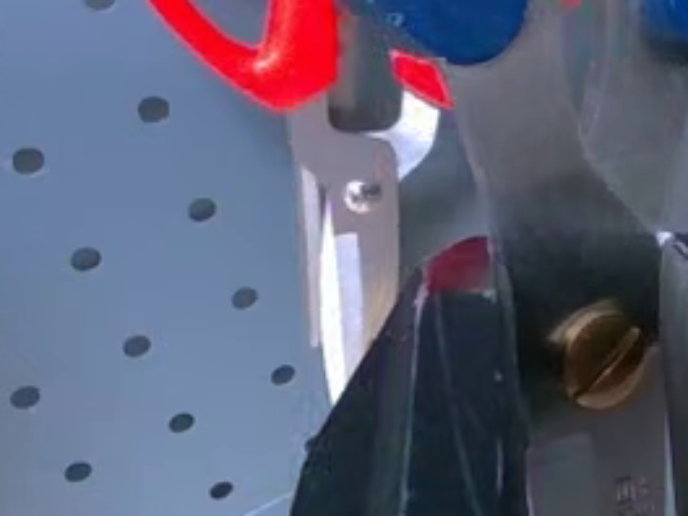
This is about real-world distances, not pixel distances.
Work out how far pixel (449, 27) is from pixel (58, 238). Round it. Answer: around 16 centimeters
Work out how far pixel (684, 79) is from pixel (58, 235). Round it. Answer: around 16 centimeters
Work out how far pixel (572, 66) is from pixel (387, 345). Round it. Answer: around 3 centimeters
